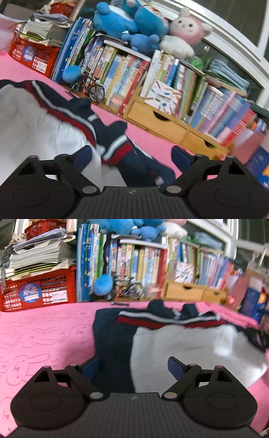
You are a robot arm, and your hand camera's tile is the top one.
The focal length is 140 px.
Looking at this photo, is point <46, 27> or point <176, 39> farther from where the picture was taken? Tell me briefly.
The more distant is point <176, 39>.

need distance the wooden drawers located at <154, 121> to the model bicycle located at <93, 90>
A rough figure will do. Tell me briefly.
About 26 cm, straight-line.

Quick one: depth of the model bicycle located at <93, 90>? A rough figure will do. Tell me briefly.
53 cm or so.

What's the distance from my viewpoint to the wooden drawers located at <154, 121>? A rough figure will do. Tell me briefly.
The depth is 52 cm.

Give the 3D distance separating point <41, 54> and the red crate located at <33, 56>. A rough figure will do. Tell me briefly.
roughly 5 cm

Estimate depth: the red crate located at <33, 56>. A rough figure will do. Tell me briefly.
Roughly 50 cm from the viewpoint.

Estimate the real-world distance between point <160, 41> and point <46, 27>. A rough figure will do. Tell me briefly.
It's about 45 cm.

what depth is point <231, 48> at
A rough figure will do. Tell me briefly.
I'd say 57 cm.

